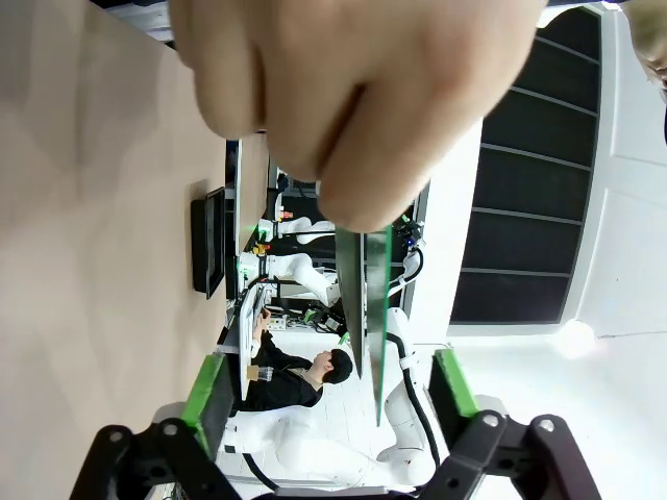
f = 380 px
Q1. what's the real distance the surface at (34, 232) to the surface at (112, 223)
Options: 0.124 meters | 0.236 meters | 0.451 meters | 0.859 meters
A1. 0.124 meters

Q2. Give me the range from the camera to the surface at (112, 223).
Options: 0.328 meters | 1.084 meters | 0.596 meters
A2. 0.328 meters

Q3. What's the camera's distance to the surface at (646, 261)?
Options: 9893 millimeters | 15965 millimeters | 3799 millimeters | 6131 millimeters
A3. 3799 millimeters

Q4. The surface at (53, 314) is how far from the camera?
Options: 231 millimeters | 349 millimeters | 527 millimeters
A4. 231 millimeters

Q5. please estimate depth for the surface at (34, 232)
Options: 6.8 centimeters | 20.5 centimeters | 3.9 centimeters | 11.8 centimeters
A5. 20.5 centimeters

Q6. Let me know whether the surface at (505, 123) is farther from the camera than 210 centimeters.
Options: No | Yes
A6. Yes

